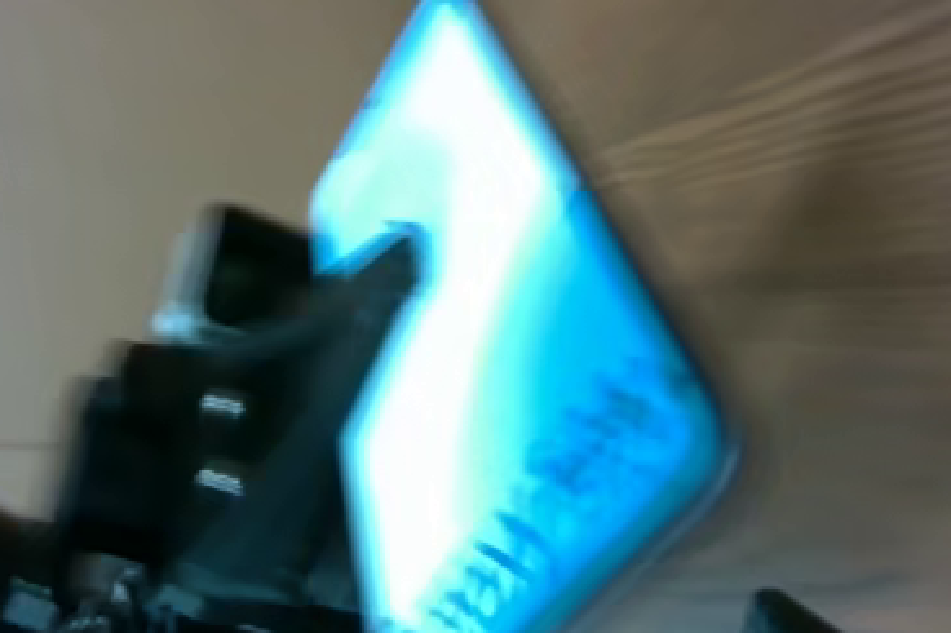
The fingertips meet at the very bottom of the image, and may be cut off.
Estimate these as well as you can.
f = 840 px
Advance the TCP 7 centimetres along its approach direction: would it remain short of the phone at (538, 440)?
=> No
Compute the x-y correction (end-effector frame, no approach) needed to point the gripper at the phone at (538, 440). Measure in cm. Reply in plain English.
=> 1.1 centimetres right and 0.3 centimetres up to line up with the phone at (538, 440).
